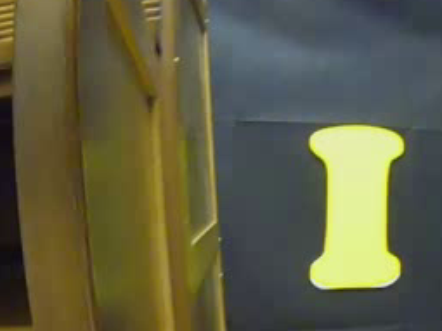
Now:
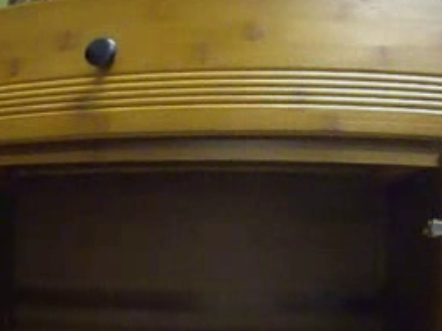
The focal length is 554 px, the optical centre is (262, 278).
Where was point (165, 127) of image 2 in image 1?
out of view
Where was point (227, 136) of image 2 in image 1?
out of view
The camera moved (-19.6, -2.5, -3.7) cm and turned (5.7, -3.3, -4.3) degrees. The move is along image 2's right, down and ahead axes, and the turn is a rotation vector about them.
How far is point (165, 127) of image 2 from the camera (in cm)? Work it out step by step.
Match in image 1: out of view, so can't triangulate
Depth ≈ 40.2 cm
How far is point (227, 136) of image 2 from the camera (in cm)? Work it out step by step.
Match in image 1: out of view, so can't triangulate
Depth ≈ 41.1 cm
